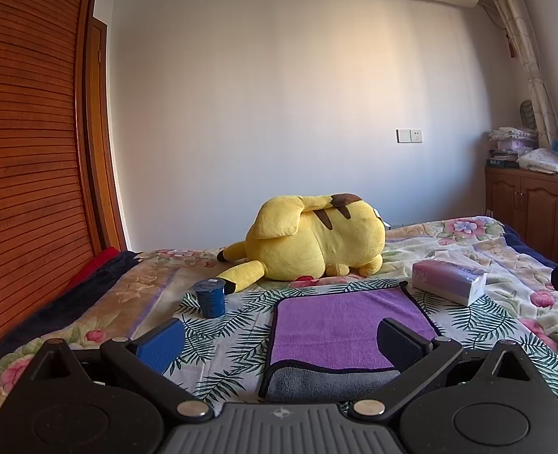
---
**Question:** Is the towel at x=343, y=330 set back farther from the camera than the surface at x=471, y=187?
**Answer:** no

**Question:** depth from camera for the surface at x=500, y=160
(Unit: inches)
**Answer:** That's 58.0 inches.

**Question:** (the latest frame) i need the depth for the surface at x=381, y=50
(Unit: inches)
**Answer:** It's 61.4 inches away.

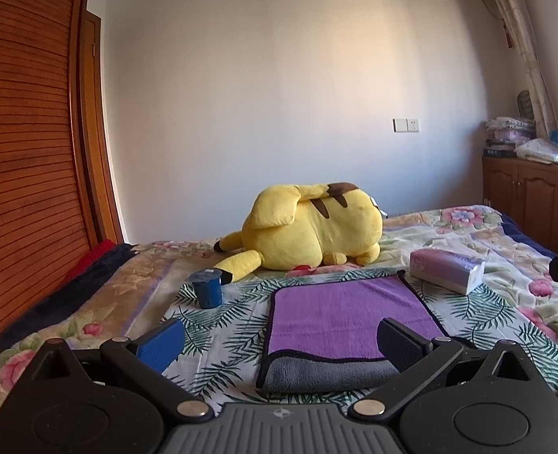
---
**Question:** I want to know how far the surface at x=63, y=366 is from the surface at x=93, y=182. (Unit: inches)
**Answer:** Around 37.9 inches.

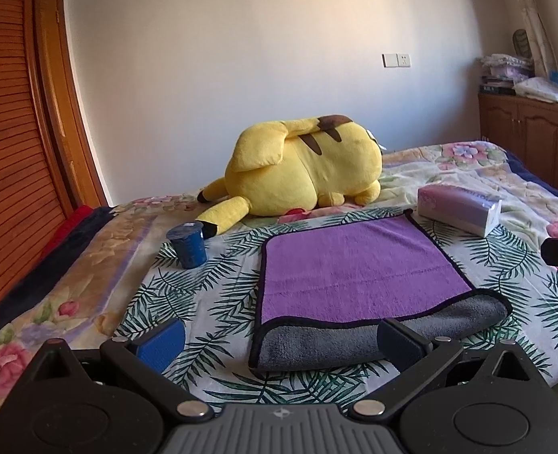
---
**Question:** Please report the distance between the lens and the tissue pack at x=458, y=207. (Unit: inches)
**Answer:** Depth: 18.1 inches.

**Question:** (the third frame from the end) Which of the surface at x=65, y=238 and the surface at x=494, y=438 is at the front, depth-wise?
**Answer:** Looks like the surface at x=494, y=438.

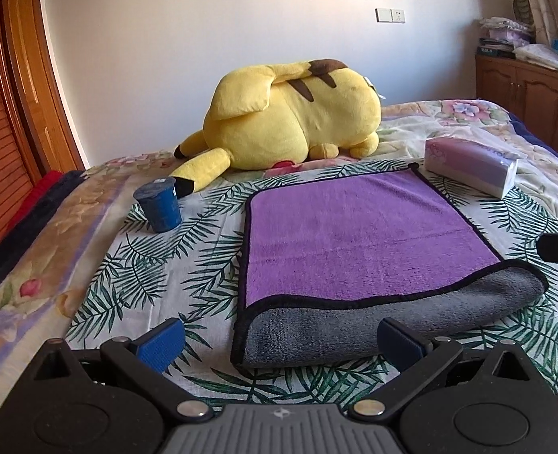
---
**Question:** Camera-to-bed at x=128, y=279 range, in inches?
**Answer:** It's 13.3 inches away.

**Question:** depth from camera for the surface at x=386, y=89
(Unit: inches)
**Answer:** The camera is 58.5 inches from the surface at x=386, y=89.

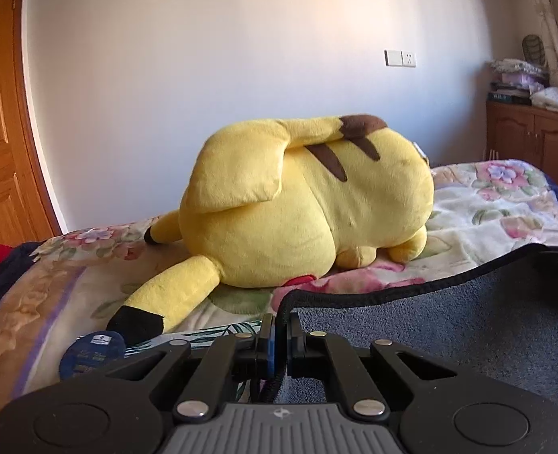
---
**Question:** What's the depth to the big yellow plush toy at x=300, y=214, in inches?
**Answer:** Maybe 14.8 inches.

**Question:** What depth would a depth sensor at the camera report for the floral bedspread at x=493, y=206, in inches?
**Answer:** 21.3 inches from the camera.

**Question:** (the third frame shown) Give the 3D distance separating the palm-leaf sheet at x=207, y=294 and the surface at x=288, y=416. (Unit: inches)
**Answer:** 15.3 inches or so.

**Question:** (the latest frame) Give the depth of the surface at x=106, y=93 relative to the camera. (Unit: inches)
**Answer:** About 45.4 inches.

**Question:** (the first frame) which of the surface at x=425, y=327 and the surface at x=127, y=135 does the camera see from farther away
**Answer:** It would be the surface at x=127, y=135.

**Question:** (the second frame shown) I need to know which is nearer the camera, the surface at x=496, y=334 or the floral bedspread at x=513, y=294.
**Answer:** The surface at x=496, y=334 is in front.

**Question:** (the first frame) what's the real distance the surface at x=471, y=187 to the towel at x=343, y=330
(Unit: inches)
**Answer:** I get 68.9 inches.

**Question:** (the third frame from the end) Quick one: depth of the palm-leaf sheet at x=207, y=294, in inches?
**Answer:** Its depth is about 16.7 inches.

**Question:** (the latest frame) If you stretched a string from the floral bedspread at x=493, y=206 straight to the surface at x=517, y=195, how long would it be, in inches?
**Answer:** That's roughly 5.2 inches.

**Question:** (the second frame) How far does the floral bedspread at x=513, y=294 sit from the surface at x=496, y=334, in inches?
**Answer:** 8.1 inches

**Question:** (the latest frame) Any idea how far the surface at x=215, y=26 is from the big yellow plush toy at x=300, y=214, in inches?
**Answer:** Somewhere around 47.1 inches.

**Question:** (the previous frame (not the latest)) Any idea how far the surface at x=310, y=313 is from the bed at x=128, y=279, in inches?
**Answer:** Best guess: 9.6 inches.

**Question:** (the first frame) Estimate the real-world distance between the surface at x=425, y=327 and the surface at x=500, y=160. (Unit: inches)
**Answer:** Just about 65.2 inches.

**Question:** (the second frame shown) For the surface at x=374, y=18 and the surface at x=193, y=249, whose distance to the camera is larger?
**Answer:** The surface at x=374, y=18 is farther.

